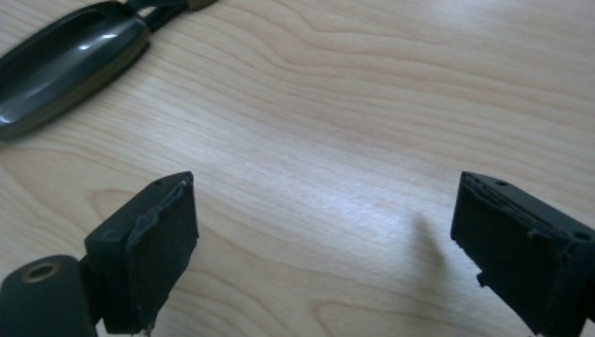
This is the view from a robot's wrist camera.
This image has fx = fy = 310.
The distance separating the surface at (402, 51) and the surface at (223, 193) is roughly 10.8 centimeters.
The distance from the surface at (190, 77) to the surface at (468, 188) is 13.0 centimeters.
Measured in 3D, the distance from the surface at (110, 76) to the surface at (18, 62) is 3.7 centimeters.
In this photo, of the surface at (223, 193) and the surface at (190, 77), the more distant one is the surface at (190, 77).
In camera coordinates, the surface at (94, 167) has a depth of 13.3 centimeters.
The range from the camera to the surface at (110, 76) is 14.6 centimeters.
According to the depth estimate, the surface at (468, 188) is 8.2 centimeters from the camera.
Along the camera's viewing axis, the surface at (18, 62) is 13.7 centimeters out.
